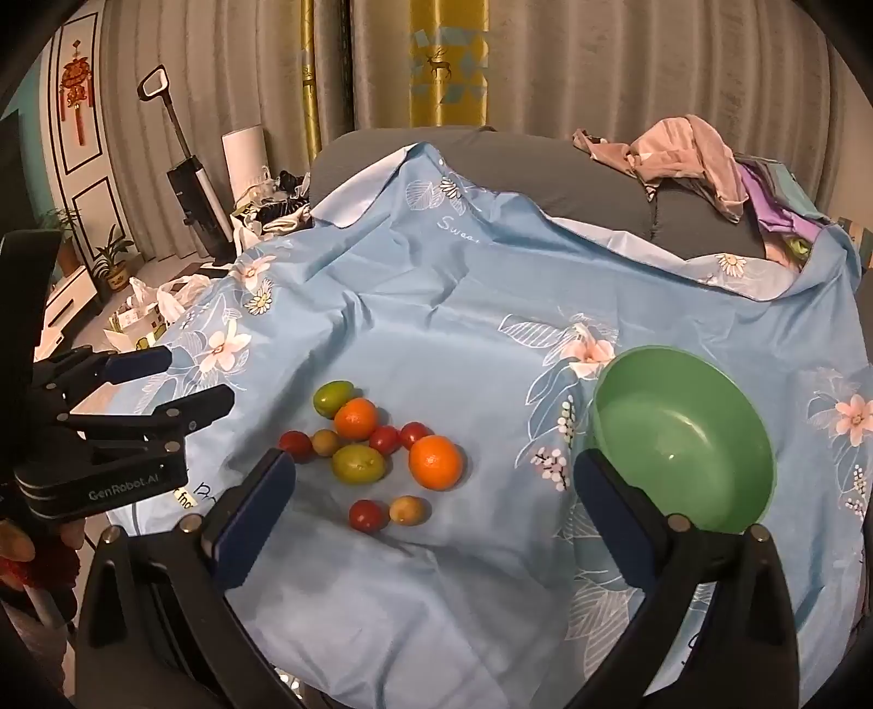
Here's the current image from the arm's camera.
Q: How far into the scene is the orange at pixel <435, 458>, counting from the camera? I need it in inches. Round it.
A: 10 in
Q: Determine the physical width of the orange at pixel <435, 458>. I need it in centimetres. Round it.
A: 4 cm
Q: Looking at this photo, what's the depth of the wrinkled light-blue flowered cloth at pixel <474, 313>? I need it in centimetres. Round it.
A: 40 cm
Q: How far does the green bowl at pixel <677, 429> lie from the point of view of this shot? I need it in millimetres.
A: 288 mm
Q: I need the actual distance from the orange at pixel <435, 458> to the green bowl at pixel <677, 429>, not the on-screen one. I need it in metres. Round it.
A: 0.26 m
